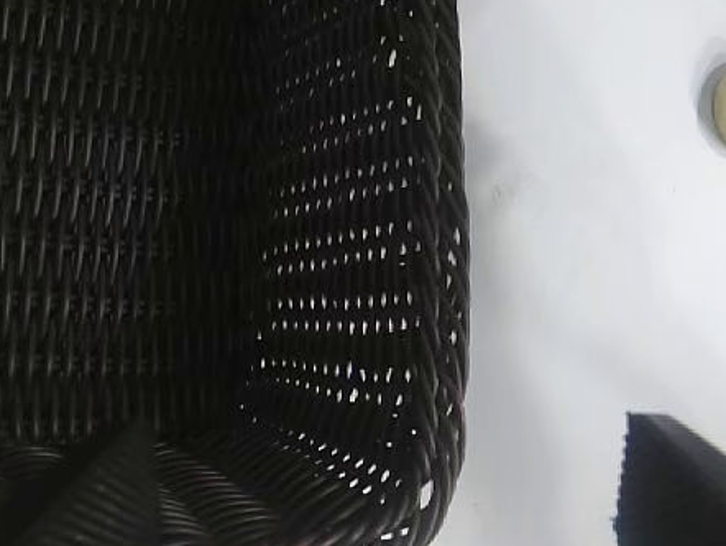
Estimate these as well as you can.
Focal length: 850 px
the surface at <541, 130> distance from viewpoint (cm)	39
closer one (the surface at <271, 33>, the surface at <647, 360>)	surface at <271, 33>
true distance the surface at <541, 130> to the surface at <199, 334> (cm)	18
